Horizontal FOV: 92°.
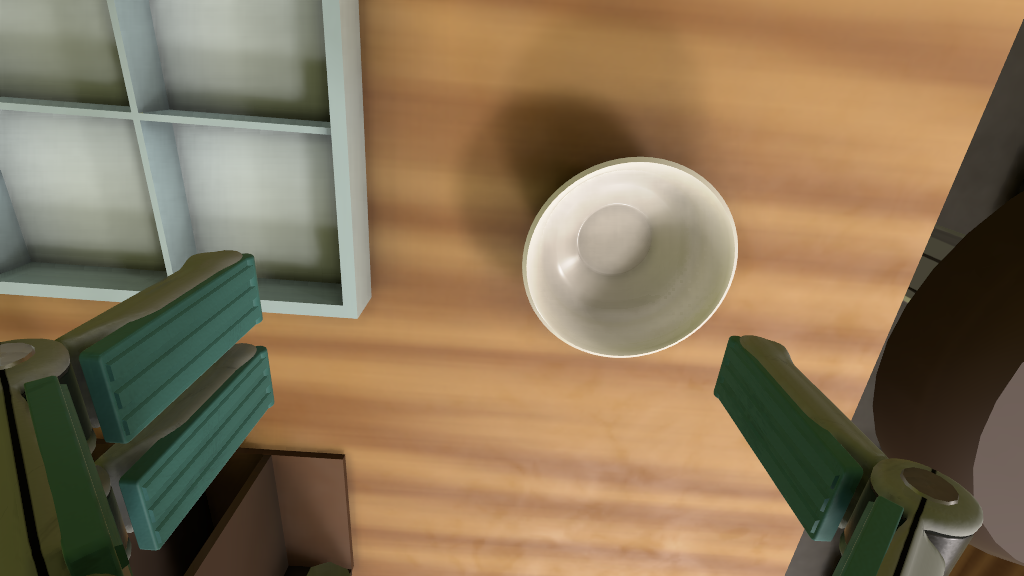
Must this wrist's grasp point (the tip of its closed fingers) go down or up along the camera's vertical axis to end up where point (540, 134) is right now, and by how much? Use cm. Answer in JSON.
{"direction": "up", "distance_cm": 9.4}

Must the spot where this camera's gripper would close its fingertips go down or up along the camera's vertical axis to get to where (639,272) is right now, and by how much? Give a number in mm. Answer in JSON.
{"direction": "up", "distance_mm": 24}

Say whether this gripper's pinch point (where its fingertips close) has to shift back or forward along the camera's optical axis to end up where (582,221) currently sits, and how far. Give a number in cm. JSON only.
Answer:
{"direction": "forward", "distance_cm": 13.1}

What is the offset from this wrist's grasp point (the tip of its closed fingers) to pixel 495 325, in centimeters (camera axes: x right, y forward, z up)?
(-0.6, 16.4, -0.7)

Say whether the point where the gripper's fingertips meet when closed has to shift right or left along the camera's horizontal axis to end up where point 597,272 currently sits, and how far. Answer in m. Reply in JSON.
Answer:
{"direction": "right", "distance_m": 0.052}

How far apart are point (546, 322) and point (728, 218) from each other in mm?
96

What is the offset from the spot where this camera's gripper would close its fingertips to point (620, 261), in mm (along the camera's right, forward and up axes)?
(64, 140, 30)

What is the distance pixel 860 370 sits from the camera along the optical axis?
306mm

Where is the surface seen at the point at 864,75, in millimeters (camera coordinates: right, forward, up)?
(170, 240, 103)

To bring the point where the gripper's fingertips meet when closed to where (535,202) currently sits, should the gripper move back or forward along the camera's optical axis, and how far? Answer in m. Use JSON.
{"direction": "forward", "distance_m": 0.134}

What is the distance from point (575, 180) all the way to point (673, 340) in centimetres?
9.5

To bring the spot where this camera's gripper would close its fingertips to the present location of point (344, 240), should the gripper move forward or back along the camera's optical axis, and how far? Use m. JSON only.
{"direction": "forward", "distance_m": 0.110}

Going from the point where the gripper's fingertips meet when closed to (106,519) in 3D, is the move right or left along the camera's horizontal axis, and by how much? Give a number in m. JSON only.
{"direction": "left", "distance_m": 0.039}

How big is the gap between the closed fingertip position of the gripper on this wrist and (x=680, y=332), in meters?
0.145

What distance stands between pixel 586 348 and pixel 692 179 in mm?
94

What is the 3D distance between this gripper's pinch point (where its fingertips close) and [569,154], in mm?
154

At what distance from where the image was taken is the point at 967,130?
249 mm

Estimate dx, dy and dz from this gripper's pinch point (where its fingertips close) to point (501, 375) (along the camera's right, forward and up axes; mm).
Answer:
(-2, 179, -39)

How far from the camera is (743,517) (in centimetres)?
35.6

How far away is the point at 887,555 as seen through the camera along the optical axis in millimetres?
70
